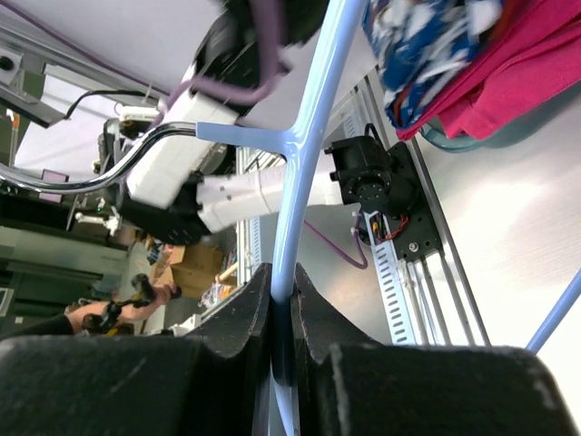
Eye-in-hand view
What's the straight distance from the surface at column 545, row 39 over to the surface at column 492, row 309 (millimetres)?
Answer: Roughly 284 millimetres.
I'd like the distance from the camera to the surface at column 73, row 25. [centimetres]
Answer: Looks like 58.7 centimetres.
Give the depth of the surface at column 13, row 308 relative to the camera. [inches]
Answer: Looks like 172.2 inches.
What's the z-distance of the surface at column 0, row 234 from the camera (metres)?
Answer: Maybe 4.248 metres.
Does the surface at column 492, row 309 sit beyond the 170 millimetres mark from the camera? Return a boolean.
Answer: True
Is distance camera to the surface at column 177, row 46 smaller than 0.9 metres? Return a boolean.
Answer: True
